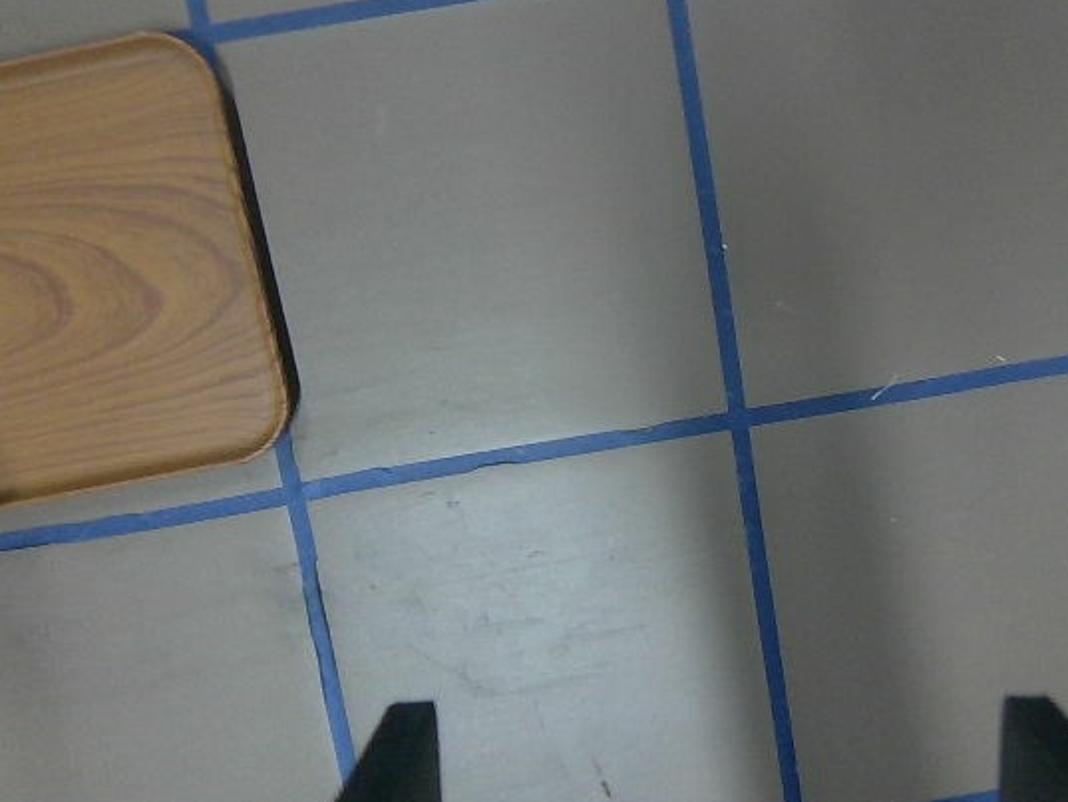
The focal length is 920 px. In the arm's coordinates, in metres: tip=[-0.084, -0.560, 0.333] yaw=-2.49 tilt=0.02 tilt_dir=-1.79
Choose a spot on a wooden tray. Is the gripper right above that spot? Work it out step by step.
Wooden tray: at (140, 335)
Spot straight below the gripper: (657, 437)
Gap right in the picture ≈ -0.269 m
Gap up in the picture ≈ 0.058 m
Picture right, in the arm's axes = (cos(yaw), sin(yaw)) = (cos(-2.49), sin(-2.49)) = (-0.795, -0.606)
Picture up, in the arm's axes = (-sin(yaw), cos(yaw)) = (0.606, -0.795)
Move = gap right × picture right + gap up × picture up = -0.269 × (-0.795, -0.606) + 0.058 × (0.606, -0.795) = (0.249, 0.117) m
Target = tip + move = (-0.084, -0.560) + (0.249, 0.117) = (0.165, -0.443) m
Length of the move = √(0.249² + 0.117²) = 0.275 m
Lined up (within 0.02 m)? 0.275 ≥ 0.02, so no
